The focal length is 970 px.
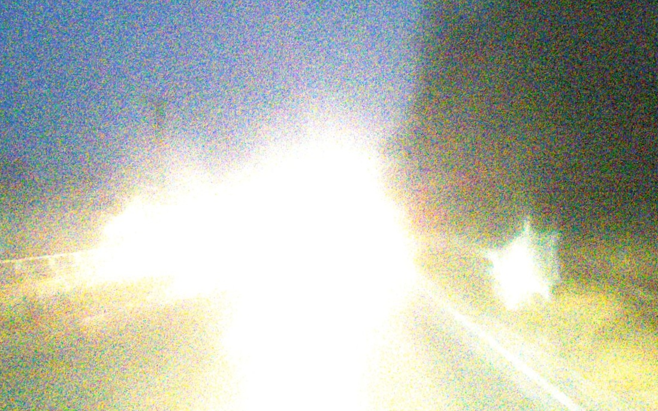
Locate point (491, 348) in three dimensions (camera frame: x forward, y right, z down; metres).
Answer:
(12.10, 2.06, 1.73)

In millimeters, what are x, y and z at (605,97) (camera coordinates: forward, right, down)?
(27979, 8069, -3001)

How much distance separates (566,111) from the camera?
2834 centimetres

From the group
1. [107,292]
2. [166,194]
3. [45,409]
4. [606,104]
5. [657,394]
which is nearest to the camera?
[657,394]

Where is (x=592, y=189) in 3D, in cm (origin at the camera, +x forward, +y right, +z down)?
(2765, 761, -45)

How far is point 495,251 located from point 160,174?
28.4 m

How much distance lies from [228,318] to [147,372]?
18.4ft

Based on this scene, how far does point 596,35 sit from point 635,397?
1896cm

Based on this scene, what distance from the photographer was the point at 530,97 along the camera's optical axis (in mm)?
32328

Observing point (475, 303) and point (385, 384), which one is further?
point (475, 303)

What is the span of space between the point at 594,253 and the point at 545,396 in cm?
1818

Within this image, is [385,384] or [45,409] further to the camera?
[385,384]

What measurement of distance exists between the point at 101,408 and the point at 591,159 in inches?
875

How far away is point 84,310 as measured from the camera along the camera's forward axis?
19.3 meters

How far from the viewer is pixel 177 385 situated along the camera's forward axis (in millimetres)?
9002

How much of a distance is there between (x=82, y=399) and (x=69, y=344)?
463cm

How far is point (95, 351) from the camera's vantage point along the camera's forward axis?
39.7 ft

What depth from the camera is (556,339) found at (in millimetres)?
10792

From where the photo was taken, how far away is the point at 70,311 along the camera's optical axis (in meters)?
18.6

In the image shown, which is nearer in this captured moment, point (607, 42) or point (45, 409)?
point (45, 409)

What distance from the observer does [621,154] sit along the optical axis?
26133 mm

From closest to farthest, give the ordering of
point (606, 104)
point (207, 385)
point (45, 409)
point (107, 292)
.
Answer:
point (45, 409) < point (207, 385) < point (107, 292) < point (606, 104)

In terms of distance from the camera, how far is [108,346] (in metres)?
12.2
